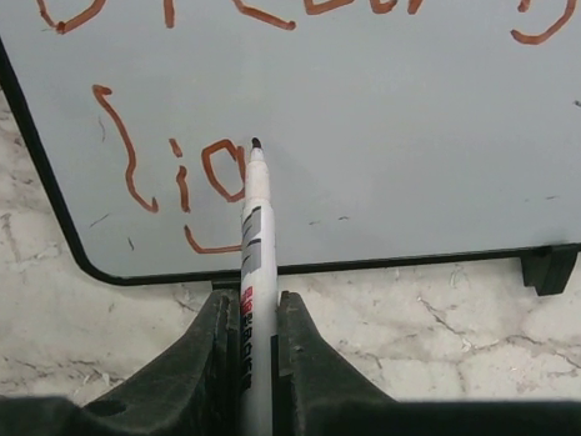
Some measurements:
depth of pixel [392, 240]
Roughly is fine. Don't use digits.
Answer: two hundred forty-eight millimetres
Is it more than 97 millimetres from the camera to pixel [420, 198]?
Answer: yep
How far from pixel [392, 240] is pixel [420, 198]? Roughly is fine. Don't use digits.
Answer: twenty-six millimetres
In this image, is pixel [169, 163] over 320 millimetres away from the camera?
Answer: nope
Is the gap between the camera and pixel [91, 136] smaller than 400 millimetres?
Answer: yep
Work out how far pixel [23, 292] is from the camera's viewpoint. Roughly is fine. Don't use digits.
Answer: two hundred seventy millimetres
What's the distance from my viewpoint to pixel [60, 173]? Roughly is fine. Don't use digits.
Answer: two hundred nine millimetres
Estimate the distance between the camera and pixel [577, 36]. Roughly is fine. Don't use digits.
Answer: one hundred ninety millimetres
